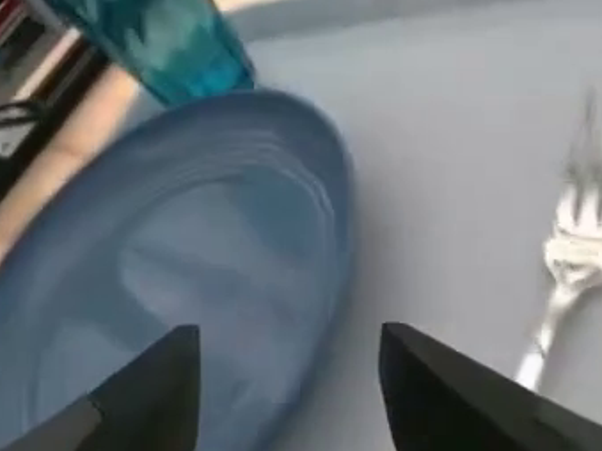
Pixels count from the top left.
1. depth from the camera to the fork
Roughly 182 millimetres
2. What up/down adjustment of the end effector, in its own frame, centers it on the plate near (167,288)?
Down 68 millimetres
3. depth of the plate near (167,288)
Roughly 298 millimetres
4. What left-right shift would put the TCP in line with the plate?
Left 44 millimetres
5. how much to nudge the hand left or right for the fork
Right 101 millimetres
